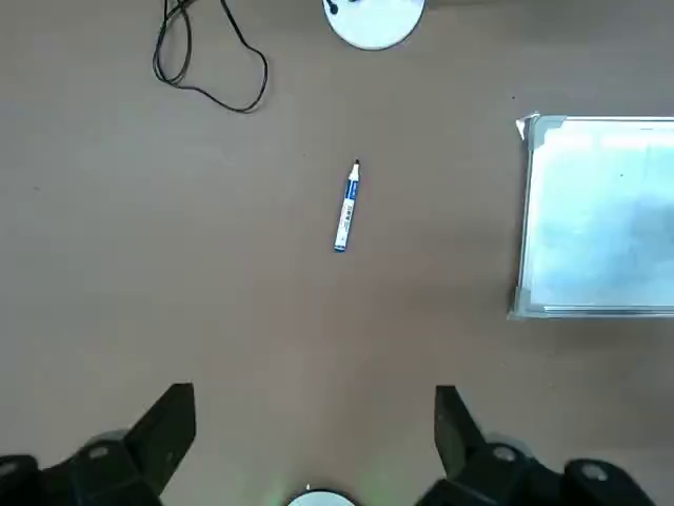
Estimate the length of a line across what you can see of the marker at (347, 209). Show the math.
Actual size ≈ 13.6 cm
Endpoints: (338, 251), (358, 161)
Size in pixels = sqrt((358 - 338)^2 + (251 - 161)^2) = 92 px
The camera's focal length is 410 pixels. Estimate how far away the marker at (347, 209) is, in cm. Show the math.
Distance = focal length * actual size / size in pixels = 410 * 13.6 / 92 = 60.6 cm
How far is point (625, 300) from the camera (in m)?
0.62
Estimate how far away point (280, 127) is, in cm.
59.2
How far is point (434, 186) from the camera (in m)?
0.60
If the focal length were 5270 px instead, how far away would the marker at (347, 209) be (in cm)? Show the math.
Distance = focal length * actual size / size in pixels = 5270 * 13.6 / 92 = 779.0 cm
